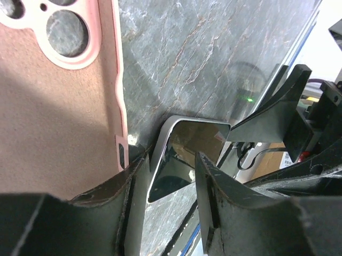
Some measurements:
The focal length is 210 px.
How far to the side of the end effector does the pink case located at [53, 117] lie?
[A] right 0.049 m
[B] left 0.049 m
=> B
